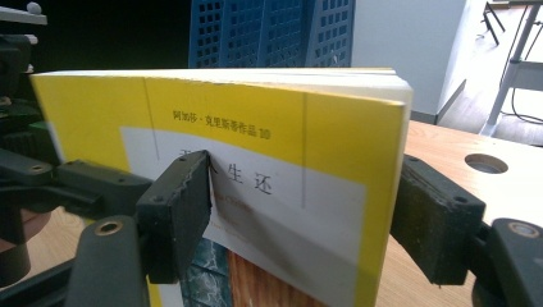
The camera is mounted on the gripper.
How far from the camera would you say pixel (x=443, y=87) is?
176.2 cm

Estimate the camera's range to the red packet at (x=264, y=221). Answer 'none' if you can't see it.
none

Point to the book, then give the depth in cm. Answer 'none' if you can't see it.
(x=272, y=156), 9.4 cm

